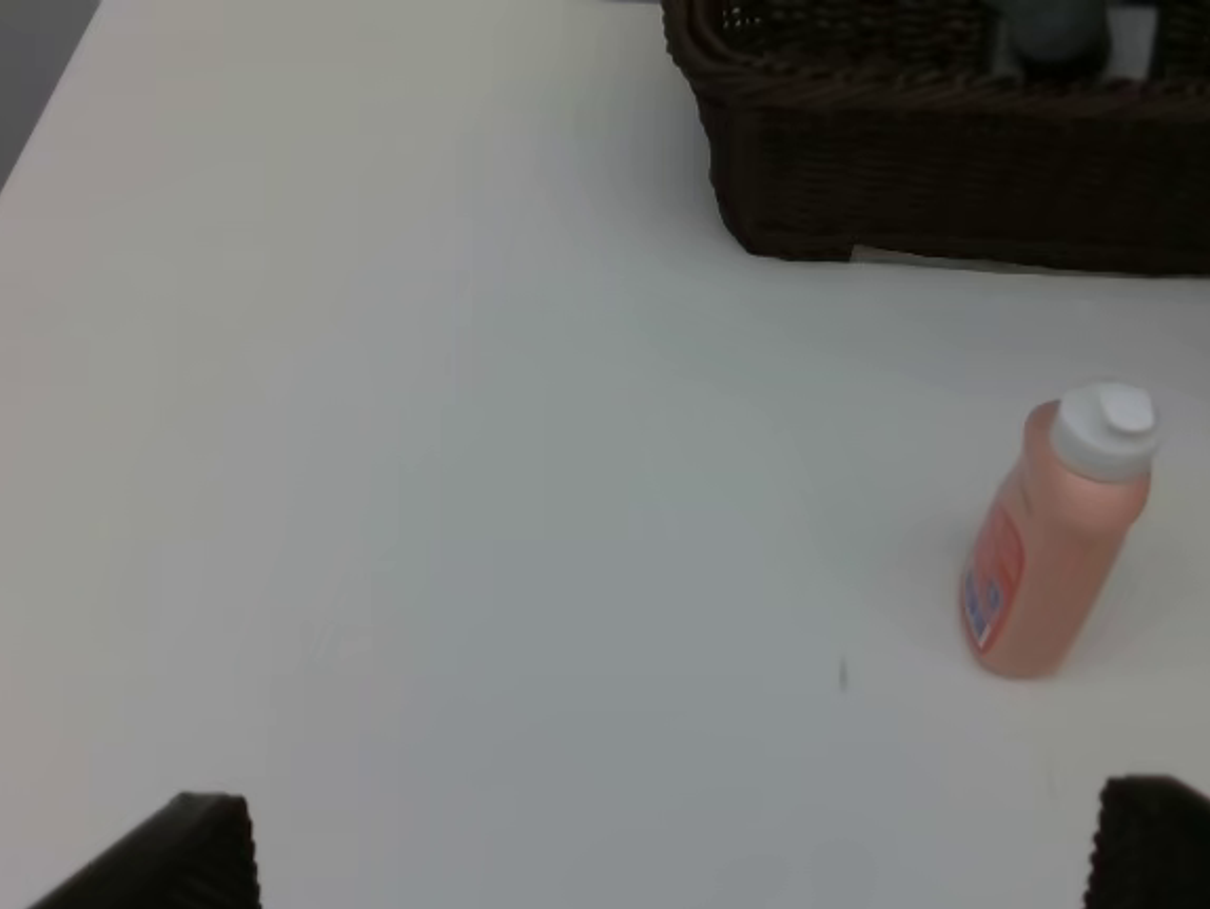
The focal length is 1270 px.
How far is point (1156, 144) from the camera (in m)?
0.459
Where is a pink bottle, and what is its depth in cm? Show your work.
Position in the image: (1061, 540)
Endpoints: (996, 499), (1117, 553)
Apparent size = sqrt((1117 - 996)**2 + (553 - 499)**2) = 133 px
Physical size ~ 3.7 cm
Depth = focal length * physical size / apparent size = 1270 * 3.7 / 133 = 35.3 cm
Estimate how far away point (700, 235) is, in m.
0.544
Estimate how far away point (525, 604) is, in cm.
42.7
